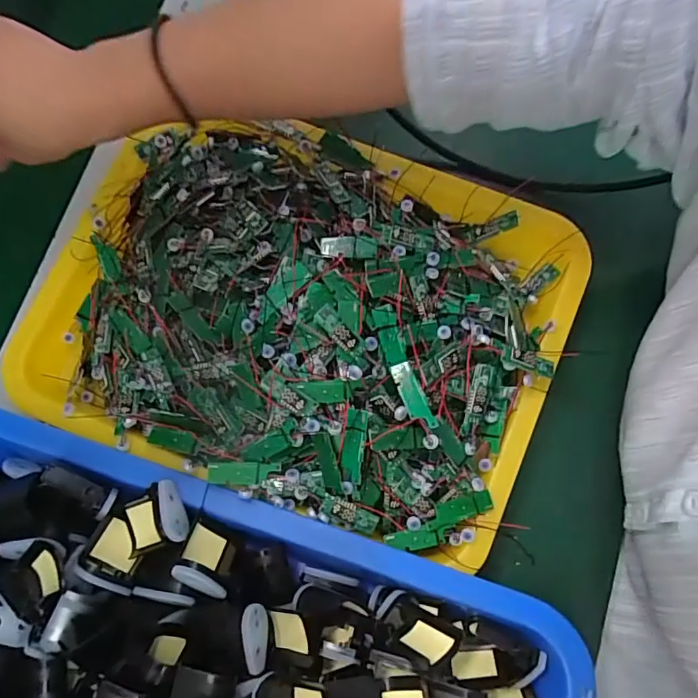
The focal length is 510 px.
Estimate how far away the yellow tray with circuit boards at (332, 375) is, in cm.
33.0
